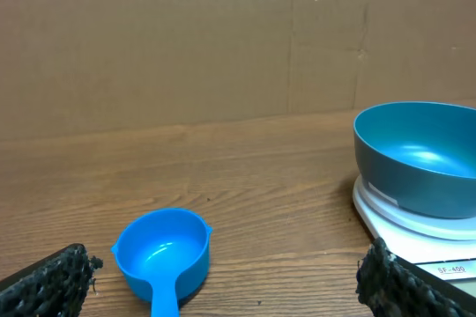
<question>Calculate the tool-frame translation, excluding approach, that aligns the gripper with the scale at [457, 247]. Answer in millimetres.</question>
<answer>Go 211 mm to the right and 118 mm down.</answer>
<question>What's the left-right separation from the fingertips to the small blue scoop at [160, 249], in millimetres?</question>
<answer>Close to 75 mm to the left.</answer>
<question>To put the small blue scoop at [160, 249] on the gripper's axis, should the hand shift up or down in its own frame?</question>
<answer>Move down.</answer>
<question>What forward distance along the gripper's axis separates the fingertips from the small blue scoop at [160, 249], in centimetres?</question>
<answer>I'd say 16.1 cm.</answer>
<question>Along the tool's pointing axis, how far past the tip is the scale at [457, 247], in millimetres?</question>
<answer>It's 130 mm.</answer>
